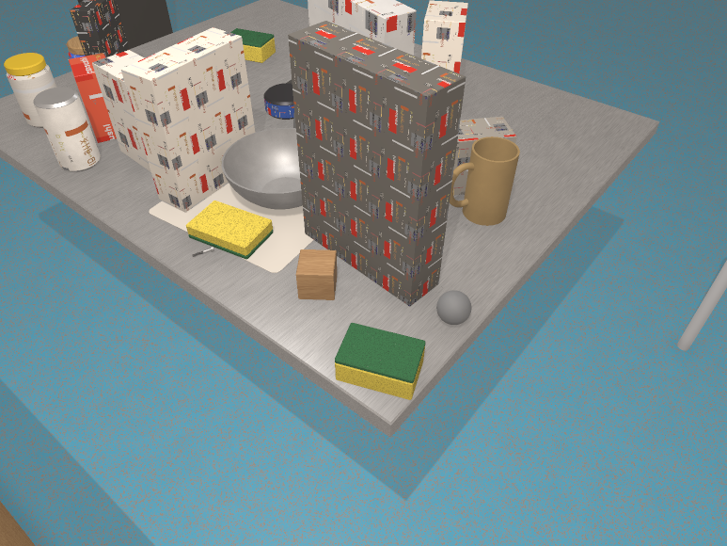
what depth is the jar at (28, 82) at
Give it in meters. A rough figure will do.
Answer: 1.00 meters
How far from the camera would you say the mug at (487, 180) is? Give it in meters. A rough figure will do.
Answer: 0.81 meters
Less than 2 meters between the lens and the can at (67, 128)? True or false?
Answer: True
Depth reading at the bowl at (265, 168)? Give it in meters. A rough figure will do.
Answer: 0.95 meters
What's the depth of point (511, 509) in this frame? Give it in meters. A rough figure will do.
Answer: 1.18 meters
